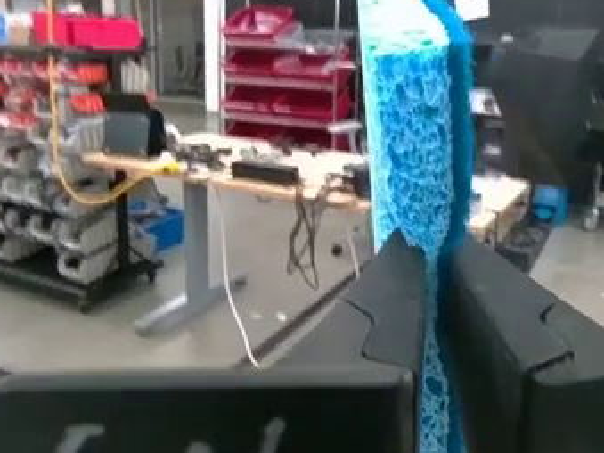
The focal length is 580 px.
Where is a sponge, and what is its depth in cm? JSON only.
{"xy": [416, 36], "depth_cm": 8.9}
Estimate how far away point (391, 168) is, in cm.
8.9
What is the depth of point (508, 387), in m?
0.066
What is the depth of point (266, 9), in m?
5.102
